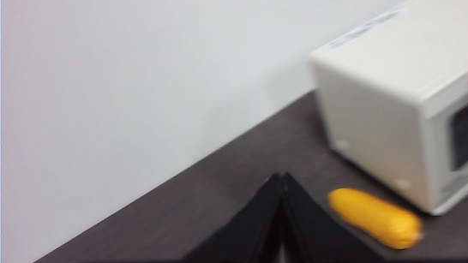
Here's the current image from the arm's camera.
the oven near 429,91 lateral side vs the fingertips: right
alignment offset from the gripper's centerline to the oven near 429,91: right: 160mm and down: 61mm
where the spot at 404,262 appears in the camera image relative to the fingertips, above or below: below
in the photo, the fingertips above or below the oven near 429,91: below
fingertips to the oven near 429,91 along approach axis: 298mm
